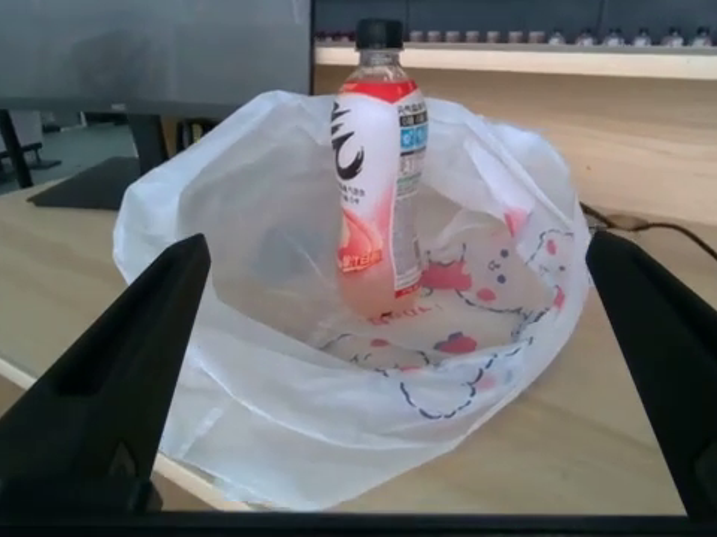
Give me the depth of pixel column 314, row 331. Reply in plain English. Answer: Around 36.4 cm.
What's the range from the camera to pixel column 478, row 212? Reply in plain English. Answer: It's roughly 43.4 cm from the lens.
So how far away from us is pixel column 84, row 58 in this picture? Reply in plain English. Answer: Looks like 60.6 cm.
Is pixel column 714, row 428 at a shallower depth than pixel column 608, row 190? Reply YES or NO. Answer: YES
the camera and pixel column 290, row 208 less than 80 cm apart? Reply YES or NO. Answer: YES
please estimate depth for pixel column 305, row 245
Reply in plain English. Answer: 42.1 cm.
